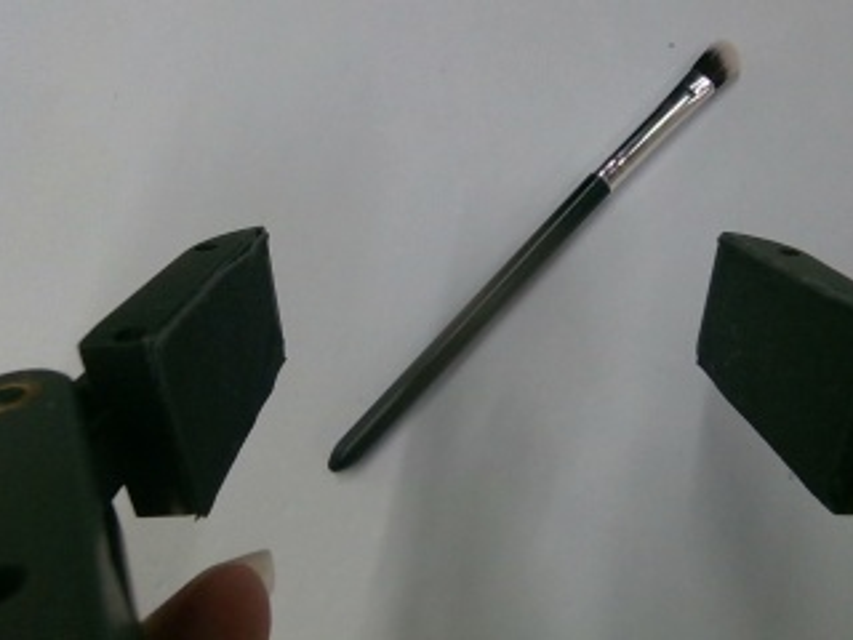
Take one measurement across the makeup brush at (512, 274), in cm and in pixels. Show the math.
Actual span ≈ 15.7 cm
Edge pixels: (328, 464), (731, 52)
Apparent span = √((731 - 328)² + (464 - 52)²) = 576 px
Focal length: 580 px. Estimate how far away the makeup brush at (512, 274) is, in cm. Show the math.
Distance from the camera = focal length · actual span / apparent span = 580 · 15.7 / 576 = 15.8 cm
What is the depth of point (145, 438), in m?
0.073
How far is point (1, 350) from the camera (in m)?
0.179
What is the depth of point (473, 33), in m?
0.175
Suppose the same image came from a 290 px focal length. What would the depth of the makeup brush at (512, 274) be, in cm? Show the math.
Distance from the camera = focal length · actual span / apparent span = 290 · 15.7 / 576 = 7.9 cm
